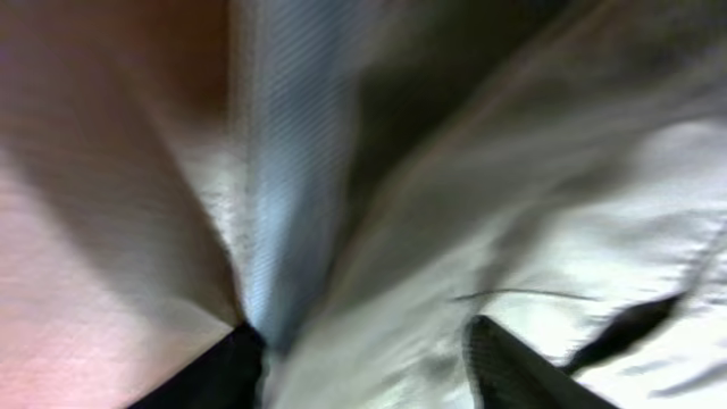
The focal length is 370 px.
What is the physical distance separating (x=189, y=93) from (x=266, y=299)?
54mm

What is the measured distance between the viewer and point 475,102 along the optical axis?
7.5cm

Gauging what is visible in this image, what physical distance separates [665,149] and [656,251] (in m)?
0.046

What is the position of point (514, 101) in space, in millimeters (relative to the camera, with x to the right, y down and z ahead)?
(31, -22, 78)

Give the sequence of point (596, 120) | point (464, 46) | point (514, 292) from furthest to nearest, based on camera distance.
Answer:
1. point (514, 292)
2. point (596, 120)
3. point (464, 46)

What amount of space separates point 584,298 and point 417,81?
0.107m

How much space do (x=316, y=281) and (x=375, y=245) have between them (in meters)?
0.017

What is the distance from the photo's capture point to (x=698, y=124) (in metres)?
0.095

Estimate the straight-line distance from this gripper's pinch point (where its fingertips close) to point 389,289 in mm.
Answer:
15

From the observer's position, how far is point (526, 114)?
0.081 m

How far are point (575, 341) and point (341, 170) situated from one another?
0.399ft

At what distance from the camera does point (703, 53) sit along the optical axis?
8.0 centimetres

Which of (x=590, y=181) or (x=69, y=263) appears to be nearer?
(x=69, y=263)

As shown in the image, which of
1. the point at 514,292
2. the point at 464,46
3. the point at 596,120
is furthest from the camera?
the point at 514,292

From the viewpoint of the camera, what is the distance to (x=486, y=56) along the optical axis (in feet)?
0.225

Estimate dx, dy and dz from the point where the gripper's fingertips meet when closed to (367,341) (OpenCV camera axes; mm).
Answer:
(2, 8, 18)

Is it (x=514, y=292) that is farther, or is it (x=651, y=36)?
(x=514, y=292)

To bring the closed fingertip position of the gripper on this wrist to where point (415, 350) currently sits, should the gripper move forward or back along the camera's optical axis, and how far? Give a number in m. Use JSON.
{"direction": "forward", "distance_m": 0.027}

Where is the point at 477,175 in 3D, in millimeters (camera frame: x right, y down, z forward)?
(27, -7, 88)

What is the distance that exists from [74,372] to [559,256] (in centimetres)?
13.6

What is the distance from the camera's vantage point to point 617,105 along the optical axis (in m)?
0.086

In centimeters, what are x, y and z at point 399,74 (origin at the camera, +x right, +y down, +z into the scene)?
(0.6, -2.4, 6.8)

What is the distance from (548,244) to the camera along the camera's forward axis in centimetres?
11.2

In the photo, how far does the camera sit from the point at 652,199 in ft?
0.367

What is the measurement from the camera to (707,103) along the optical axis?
90 millimetres

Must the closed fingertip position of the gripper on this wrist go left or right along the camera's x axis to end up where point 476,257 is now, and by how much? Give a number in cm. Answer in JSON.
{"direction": "right", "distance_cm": 3.3}

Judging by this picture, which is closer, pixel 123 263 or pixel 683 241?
pixel 123 263
